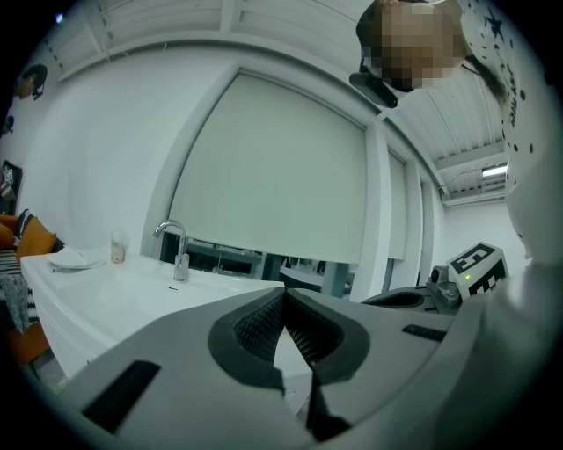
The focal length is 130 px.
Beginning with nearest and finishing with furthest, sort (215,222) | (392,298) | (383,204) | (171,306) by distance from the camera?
(392,298), (171,306), (215,222), (383,204)

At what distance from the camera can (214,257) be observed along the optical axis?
126.3 centimetres

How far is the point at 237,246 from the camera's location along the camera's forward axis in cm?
79.6

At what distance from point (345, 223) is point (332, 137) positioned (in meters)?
0.824

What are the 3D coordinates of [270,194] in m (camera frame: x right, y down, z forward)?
(-0.083, -0.200, 0.878)

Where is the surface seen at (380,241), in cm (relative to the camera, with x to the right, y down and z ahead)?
(86.1, 15.0, 101.4)

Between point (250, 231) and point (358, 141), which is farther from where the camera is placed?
point (358, 141)

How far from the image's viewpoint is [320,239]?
98.1 cm

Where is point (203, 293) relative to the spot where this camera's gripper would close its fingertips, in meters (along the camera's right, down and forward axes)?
(-0.338, 0.235, 0.360)

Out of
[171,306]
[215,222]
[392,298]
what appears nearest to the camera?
[392,298]

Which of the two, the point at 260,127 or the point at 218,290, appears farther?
the point at 260,127

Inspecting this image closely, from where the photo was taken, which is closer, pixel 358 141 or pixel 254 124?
pixel 254 124

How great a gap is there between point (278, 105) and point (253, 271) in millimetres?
1635

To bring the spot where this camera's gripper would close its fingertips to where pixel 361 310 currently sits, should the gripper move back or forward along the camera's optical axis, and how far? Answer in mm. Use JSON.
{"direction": "back", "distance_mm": 54}

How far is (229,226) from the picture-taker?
31.02 inches

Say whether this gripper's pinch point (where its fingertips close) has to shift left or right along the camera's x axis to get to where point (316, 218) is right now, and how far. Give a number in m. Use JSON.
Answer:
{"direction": "right", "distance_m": 0.243}

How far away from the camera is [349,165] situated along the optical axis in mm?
1129

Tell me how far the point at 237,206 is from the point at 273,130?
66.1 cm

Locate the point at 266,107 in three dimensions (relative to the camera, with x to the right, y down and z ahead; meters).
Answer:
(-0.141, -0.987, 0.902)

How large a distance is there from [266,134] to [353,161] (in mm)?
858

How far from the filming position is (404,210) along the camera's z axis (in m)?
1.472

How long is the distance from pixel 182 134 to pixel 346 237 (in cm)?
139.5

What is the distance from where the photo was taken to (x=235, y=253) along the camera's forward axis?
1.339 meters

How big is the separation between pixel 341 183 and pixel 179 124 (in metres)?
1.260

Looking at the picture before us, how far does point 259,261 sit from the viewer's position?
1391 millimetres

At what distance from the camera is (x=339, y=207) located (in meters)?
1.056

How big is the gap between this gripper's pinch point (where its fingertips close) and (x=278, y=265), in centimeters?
84.4
